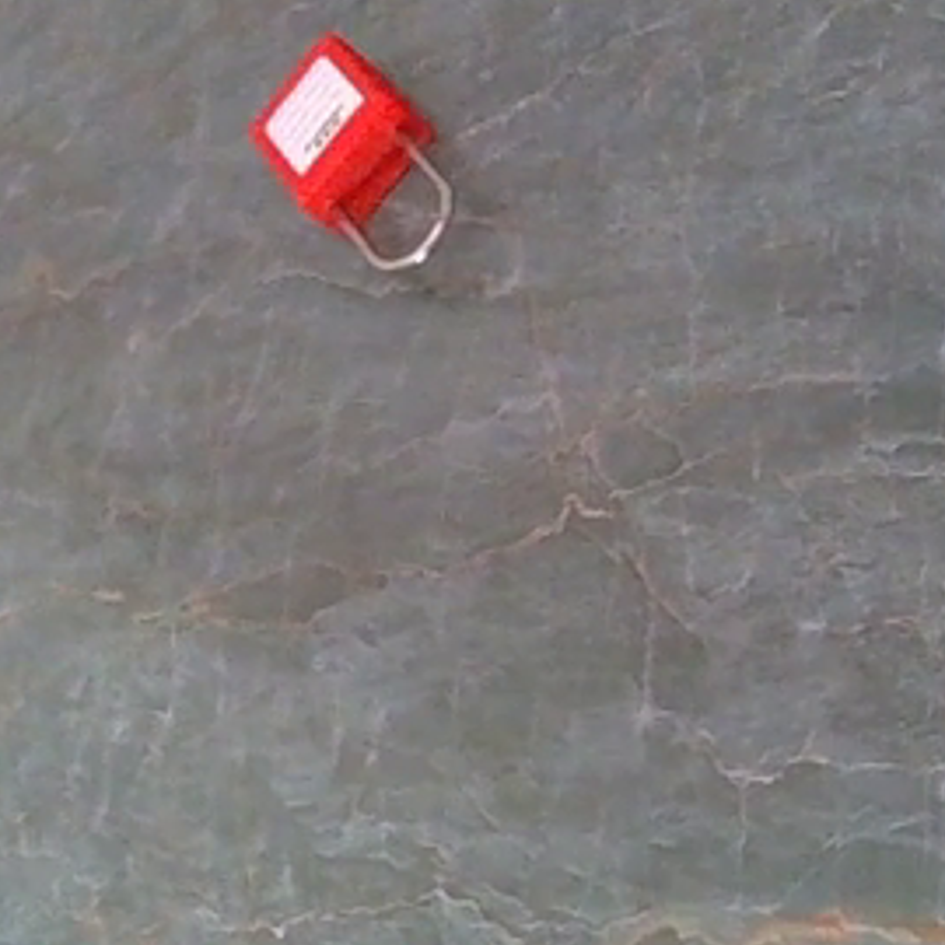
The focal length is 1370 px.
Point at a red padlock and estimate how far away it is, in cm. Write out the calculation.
Position in the image: (341, 131)
Endpoints: (310, 216), (411, 109)
Apparent span = √((411 − 310)² + (216 − 109)²) = 147 px
Actual span ≈ 3.9 cm
Distance = focal length × actual span / apparent span = 1370 × 3.9 / 147 = 36.3 cm
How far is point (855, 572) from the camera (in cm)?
26.0
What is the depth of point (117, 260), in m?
0.460
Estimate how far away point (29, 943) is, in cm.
38.5
